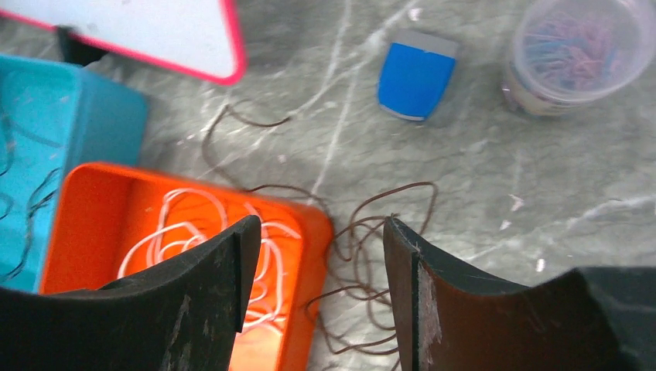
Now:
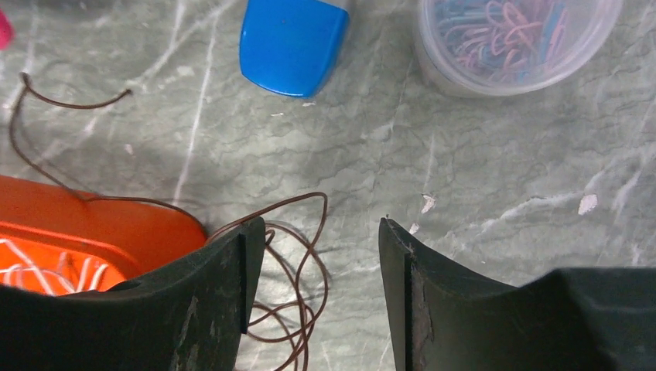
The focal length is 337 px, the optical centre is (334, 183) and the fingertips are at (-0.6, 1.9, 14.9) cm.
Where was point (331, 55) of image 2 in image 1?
[442, 89]
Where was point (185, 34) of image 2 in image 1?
[333, 80]
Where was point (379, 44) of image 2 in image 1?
[475, 84]
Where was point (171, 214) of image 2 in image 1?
[308, 206]
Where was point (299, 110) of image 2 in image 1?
[412, 131]
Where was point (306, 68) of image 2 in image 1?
[425, 98]
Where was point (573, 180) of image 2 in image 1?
[646, 185]
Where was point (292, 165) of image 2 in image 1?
[406, 171]
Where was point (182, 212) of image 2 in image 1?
[315, 206]
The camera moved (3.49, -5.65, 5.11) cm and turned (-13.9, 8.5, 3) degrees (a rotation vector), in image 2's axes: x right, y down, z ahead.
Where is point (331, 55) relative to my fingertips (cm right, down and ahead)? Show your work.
In image 1: (442, 89)
Lens distortion: small
With the camera's turn undone = (442, 89) rotated by (13.9, -8.5, -3) degrees = (390, -7)
Shift in y = -7 − 55 = -62 px
Pixels from centre = -7 − 183 = -190 px
Depth = (focal length × move down − pixels from centre × move ahead) ÷ shift = (337 × (-5.65) − (-190) × 5.11) ÷ (-62) = (-1904.05 − (-970.9)) ÷ (-62) = -933.15 ÷ (-62) = 15.1 cm
Right of the camera = (x − centre x) × depth ÷ focal length = (331 − 334) × 15.1 ÷ 337 = -0.1 cm
Down from the camera = (y − centre y) × depth ÷ focal length = (55 − 183) × 15.1 ÷ 337 = -5.7 cm
From the fingertips = (right, down, depth) − fingertips = (-0.1, -5.7, 15.1) − (-0.6, 1.9, 14.9) = (0.5, -7.6, 0.2) cm
Would the fingertips close on that exact spot? no
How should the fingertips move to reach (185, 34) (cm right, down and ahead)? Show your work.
In image 1: (333, 80)
Lens distortion: small
With the camera's turn undone = (333, 80) rotated by (13.9, -8.5, -3) degrees = (271, -19)
Shift in x = 271 − 185 = 86 px
Pixels from centre = 271 − 334 = -63 px
Depth = (focal length × move right − pixels from centre × move ahead) ÷ shift = (337 × 3.49 − (-63) × 5.11) ÷ 86 = (1176.13 − (-321.93)) ÷ 86 = 1498.06 ÷ 86 = 17.4 cm
Right of the camera ≈ -7.8 cm
Down from the camera ≈ -7.8 cm
From the fingertips = (right, down, depth) − fingertips = (-7.8, -7.8, 17.4) − (-0.6, 1.9, 14.9) = (-7.2, -9.7, 2.5) cm
Would the fingertips close on that exact spot? no
